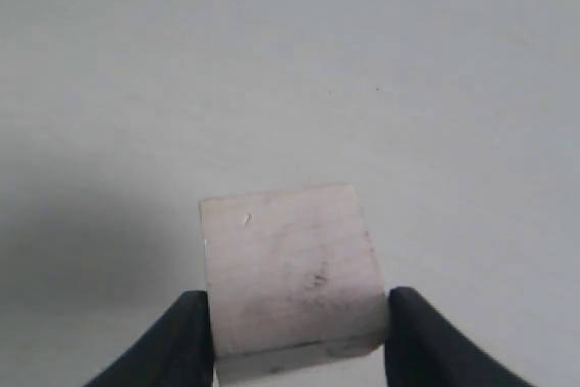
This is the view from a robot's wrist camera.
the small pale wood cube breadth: 3.9 cm
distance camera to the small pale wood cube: 11.2 cm
